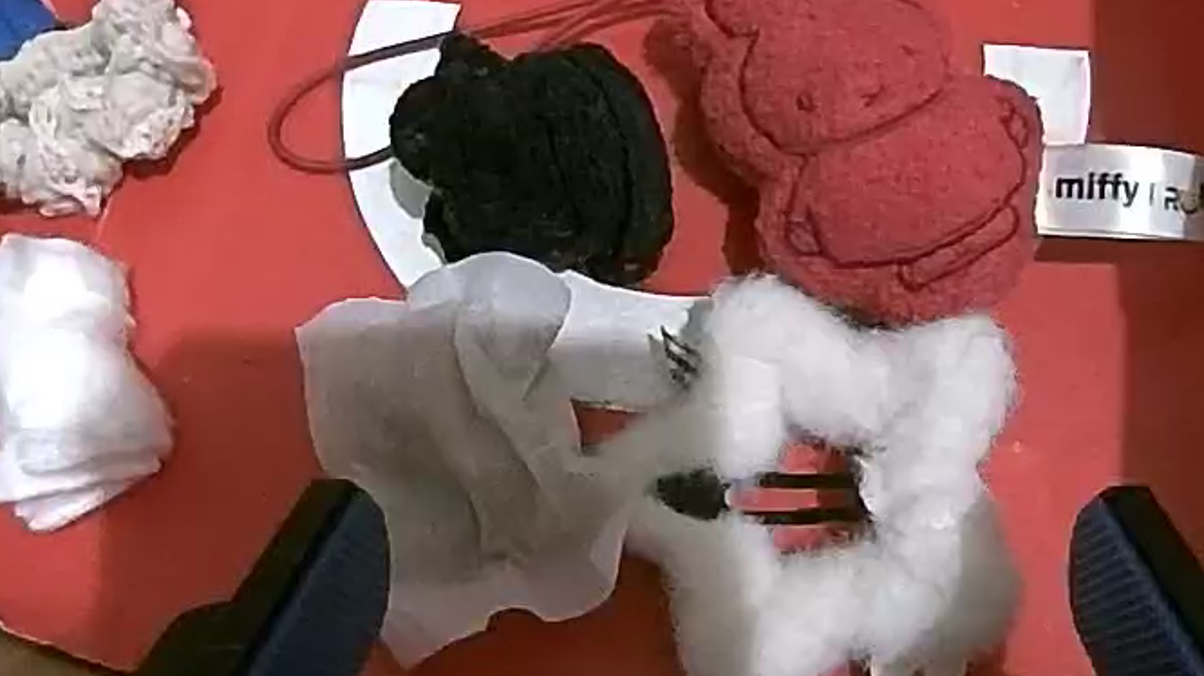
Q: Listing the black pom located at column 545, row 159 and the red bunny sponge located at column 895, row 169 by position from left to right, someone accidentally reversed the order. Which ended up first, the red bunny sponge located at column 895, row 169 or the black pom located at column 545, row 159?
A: The red bunny sponge
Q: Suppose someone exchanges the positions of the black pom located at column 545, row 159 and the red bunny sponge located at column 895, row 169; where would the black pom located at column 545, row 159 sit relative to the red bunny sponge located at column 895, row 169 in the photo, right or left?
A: Right
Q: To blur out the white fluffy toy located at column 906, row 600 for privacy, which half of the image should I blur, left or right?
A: Right
